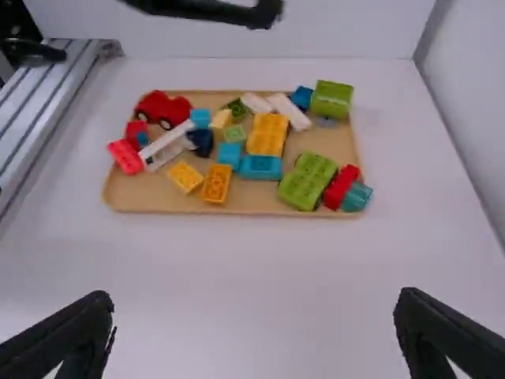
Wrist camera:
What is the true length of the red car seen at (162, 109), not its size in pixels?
9.3 cm
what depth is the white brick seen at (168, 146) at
47.2 cm
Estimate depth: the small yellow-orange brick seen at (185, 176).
44.5 cm
